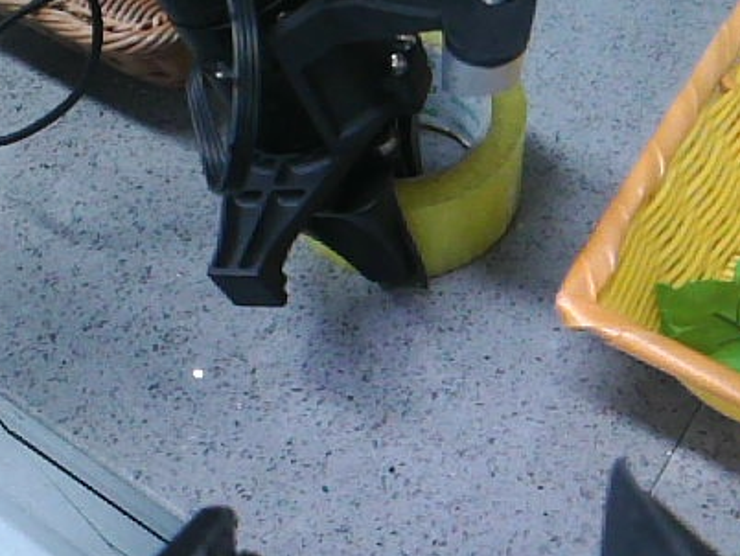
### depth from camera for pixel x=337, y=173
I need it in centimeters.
31 centimeters

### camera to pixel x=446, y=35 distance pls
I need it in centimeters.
29 centimeters

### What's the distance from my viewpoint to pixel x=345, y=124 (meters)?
0.30 meters

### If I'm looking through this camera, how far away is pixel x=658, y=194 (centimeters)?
34 centimeters

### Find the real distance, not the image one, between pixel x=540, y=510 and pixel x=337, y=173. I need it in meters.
0.14 meters

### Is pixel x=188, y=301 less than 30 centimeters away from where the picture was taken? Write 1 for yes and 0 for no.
0

